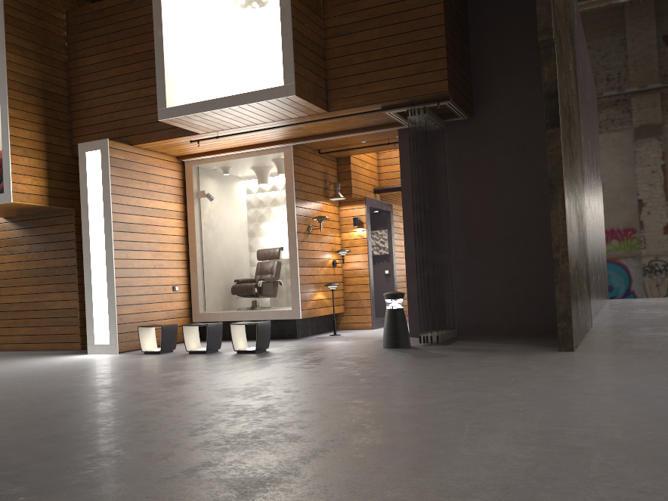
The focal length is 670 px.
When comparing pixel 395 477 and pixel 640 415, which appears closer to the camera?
pixel 395 477

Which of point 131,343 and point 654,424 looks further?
point 131,343

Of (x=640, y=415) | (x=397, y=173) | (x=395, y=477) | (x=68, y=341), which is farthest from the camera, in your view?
(x=397, y=173)

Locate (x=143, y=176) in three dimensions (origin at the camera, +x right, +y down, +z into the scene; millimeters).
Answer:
(-2920, -1131, 10275)

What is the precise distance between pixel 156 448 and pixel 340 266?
8356 mm

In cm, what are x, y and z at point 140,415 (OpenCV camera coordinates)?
(-132, 113, 453)

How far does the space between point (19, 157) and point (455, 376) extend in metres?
7.26

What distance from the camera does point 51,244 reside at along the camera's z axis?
10.7m

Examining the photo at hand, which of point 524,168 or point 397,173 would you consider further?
point 397,173

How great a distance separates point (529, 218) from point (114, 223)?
19.1ft

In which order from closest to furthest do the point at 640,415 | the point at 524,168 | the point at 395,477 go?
the point at 395,477 → the point at 640,415 → the point at 524,168

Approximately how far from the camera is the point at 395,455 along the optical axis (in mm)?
3154

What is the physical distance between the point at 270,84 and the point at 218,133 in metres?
1.15

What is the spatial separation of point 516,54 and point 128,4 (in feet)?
18.8

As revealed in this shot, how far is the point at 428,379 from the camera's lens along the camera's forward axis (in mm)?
5492

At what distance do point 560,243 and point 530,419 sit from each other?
11.7 ft

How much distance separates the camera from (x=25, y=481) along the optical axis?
3.03m

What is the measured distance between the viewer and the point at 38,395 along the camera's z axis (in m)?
5.76

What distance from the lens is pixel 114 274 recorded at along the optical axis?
9.54 metres

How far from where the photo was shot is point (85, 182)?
32.1ft

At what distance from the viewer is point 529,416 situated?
3.86 m

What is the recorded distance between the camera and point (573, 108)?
8891mm

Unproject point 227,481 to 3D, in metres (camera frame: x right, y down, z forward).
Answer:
(-0.46, 1.00, 2.86)
